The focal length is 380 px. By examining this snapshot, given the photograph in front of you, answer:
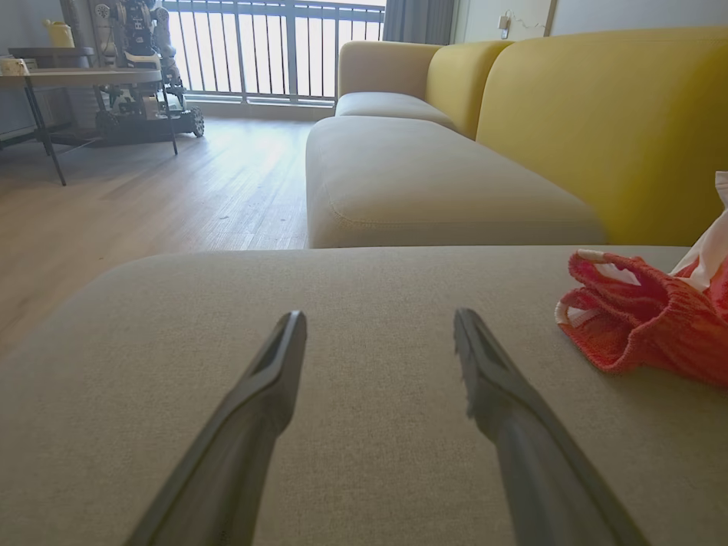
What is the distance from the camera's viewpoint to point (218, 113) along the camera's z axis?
368.7cm

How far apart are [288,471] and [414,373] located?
0.106 m

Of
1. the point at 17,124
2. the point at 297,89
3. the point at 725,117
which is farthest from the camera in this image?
the point at 297,89

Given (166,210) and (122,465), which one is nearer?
(122,465)

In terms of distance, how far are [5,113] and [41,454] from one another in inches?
105.00

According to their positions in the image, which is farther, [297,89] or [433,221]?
[297,89]

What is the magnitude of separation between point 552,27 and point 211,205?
1.687 meters

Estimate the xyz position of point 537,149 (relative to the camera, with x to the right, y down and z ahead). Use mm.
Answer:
(510, -363, 1095)

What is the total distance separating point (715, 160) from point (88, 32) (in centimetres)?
365.8

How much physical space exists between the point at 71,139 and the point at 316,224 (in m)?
2.482

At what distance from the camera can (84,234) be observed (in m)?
1.363

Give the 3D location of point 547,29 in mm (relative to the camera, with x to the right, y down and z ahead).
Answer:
(828, -1103, 1676)

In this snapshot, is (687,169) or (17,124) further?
(17,124)

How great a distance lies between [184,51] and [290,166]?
7.764 ft

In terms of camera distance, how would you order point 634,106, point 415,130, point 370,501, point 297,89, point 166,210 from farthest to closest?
point 297,89
point 166,210
point 415,130
point 634,106
point 370,501

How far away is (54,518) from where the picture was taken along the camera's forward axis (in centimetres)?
18.1

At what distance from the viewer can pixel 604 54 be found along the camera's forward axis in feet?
2.742

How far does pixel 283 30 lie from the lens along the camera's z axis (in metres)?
3.579

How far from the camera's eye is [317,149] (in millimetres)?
1127

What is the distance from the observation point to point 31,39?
8.373 ft

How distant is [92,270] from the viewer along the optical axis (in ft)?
3.790

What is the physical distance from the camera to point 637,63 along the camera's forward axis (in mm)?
726

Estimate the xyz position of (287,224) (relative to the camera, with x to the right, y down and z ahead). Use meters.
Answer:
(-0.302, -0.192, 1.507)
